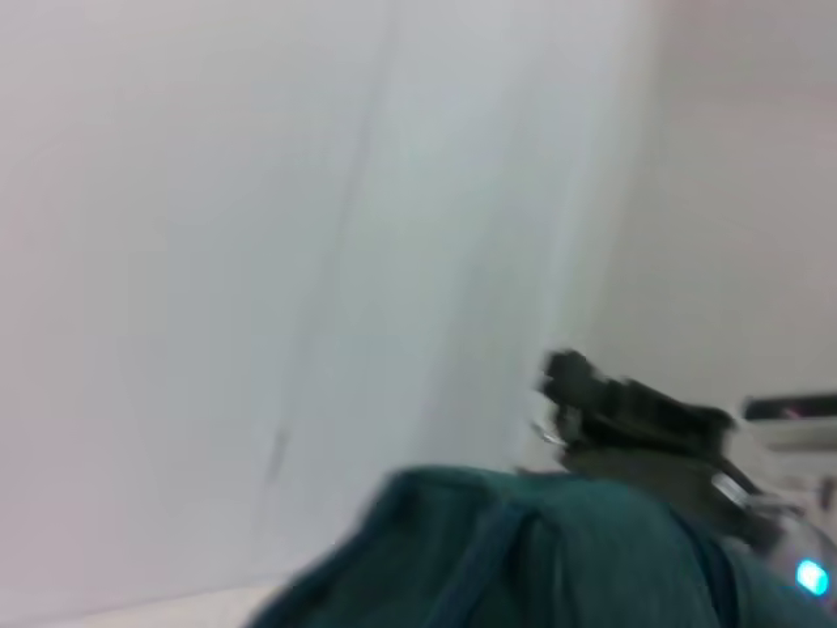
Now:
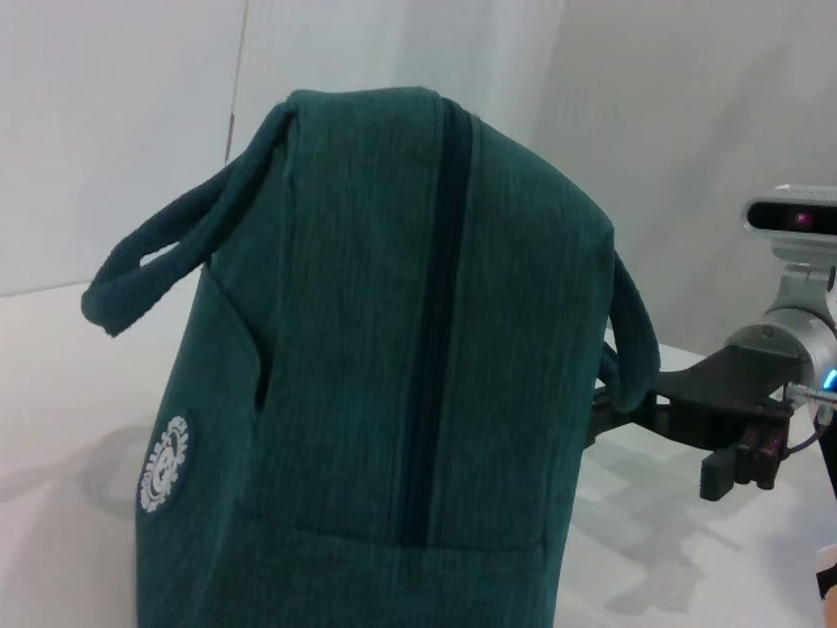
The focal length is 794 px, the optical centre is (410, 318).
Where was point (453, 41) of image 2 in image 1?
[489, 355]
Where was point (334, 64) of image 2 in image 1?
[378, 375]
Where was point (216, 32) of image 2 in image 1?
[272, 344]
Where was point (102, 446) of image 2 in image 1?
out of view
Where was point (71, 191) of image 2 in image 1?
[94, 502]
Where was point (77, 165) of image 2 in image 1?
[107, 474]
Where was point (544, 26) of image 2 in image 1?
[572, 345]
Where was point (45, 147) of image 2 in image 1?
[78, 455]
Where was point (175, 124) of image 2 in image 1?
[216, 432]
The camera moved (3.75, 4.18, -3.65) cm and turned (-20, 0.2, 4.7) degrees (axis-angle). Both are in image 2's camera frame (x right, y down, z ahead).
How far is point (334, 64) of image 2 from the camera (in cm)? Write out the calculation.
Match in image 1: (378, 375)
Lens distortion: small
With the camera's turn undone = (378, 375) rotated by (20, -0.2, -4.7) degrees = (367, 95)
Disparity in x = 367 - 334 = 33 px
Pixels from centre = 367 - 410 = -43 px
Depth = (focal length × move right - pixels from centre × move ahead) / disparity = (794 × 3.75 - (-43) × (-3.65)) / 33 = (2977.5 - 156.95) / 33 = 2820.55 / 33 = 85.5 cm
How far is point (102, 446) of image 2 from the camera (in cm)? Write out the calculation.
Match in image 1: out of view, so can't triangulate
Estimated depth ≈ 41.1 cm
